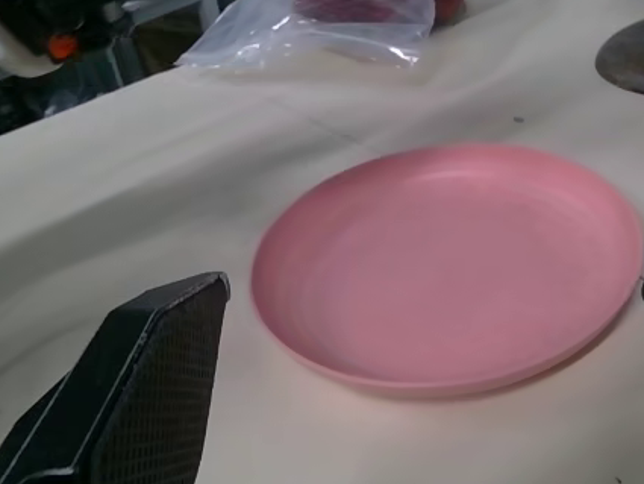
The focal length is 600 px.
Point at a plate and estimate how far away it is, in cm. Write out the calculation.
Position in the image: (447, 264)
Endpoints: (251, 290), (642, 251)
Span in pixels = sqrt((642 - 251)**2 + (290 - 251)**2) = 393 px
Real span ~ 18.9 cm
Depth = focal length * real span / span in pixels = 600 * 18.9 / 393 = 28.9 cm
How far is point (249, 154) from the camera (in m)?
0.50
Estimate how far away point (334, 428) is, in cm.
25.1
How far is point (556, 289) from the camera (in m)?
0.28
